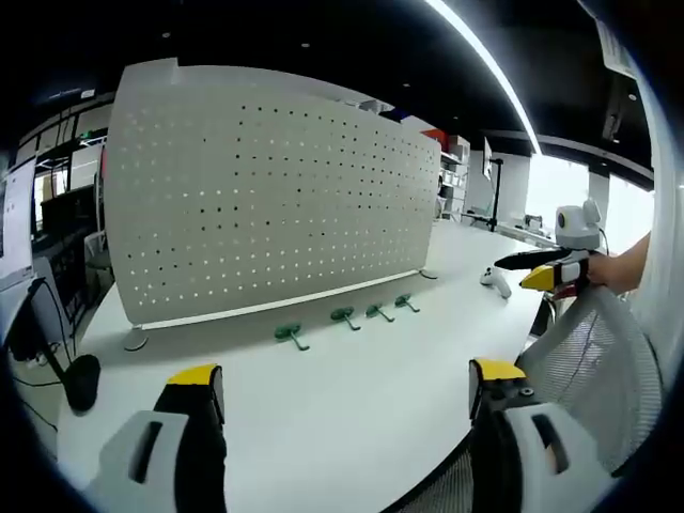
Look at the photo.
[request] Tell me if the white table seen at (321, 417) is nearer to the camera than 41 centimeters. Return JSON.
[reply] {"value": true}
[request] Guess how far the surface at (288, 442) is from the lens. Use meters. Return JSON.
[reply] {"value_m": 0.160}
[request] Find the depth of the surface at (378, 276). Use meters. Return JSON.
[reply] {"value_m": 0.532}
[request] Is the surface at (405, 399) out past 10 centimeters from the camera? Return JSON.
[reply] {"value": true}
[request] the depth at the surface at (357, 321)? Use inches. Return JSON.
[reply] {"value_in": 15.0}
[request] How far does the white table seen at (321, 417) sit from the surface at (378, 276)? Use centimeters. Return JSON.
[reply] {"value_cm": 37.5}
